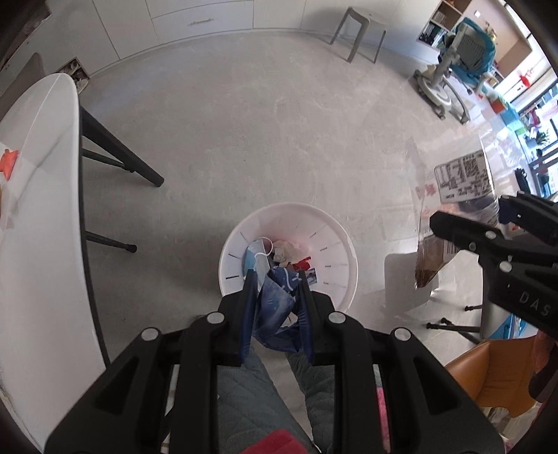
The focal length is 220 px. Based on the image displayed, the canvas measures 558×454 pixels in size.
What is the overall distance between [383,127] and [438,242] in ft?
4.177

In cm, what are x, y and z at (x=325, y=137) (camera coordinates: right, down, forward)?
(26.0, -46.9, 102.8)

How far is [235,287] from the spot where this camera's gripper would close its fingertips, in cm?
28.9

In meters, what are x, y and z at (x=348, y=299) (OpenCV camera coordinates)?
(0.136, 0.133, 0.366)

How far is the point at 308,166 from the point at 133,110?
1141 mm

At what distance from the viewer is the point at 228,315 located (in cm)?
8.1

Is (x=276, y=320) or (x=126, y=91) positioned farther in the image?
(x=126, y=91)

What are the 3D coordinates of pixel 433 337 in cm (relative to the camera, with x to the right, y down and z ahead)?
(93.6, 64.8, 88.5)

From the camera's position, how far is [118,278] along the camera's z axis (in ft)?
2.612

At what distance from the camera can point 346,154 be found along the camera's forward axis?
1018 mm

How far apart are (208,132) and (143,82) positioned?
2.629 ft

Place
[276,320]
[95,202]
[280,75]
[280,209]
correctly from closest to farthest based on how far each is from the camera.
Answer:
[276,320], [280,209], [95,202], [280,75]

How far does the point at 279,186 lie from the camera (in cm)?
95.0

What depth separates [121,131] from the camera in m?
0.946

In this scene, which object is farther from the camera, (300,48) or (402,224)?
(300,48)

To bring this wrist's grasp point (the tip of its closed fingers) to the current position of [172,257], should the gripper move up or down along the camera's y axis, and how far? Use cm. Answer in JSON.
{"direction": "down", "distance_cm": 9.2}

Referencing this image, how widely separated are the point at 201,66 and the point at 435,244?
1576 millimetres

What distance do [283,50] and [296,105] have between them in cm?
62.7

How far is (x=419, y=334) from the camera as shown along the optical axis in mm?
881

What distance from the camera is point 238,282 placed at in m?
0.428

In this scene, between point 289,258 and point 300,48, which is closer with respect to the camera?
point 289,258

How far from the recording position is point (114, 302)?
2.527 feet

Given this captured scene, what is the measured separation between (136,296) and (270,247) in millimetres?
715

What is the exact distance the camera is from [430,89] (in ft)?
3.649

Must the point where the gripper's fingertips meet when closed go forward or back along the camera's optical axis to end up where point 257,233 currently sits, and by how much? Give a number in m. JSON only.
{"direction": "forward", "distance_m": 0.335}

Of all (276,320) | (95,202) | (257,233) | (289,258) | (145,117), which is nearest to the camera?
(276,320)

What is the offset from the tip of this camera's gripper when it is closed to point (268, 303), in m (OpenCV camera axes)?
(-0.003, 0.000, -0.037)
